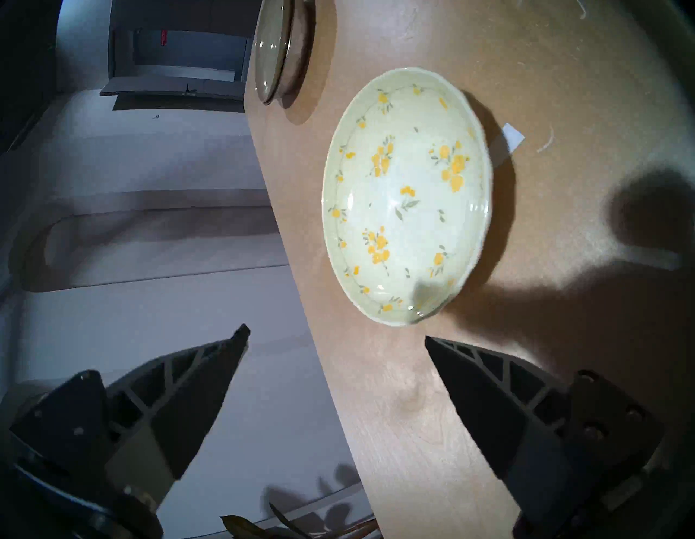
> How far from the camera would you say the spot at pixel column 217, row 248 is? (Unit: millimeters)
1844 mm
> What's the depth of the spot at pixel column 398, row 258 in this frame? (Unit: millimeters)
220 mm
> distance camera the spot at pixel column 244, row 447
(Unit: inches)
46.4 in
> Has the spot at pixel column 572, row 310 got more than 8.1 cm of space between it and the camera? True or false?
True
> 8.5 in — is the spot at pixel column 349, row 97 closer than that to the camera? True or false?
False
